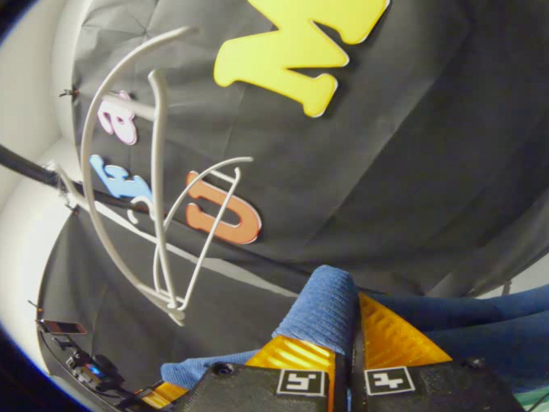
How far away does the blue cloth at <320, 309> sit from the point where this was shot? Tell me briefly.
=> Approximately 11.5cm.
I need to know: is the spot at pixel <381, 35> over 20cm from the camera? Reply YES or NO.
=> YES
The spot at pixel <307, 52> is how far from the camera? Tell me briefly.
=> Close to 44.3cm.
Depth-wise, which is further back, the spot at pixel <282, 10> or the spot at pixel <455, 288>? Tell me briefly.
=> the spot at pixel <455, 288>
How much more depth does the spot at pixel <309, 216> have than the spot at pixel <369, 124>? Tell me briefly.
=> 23.3cm, approximately.
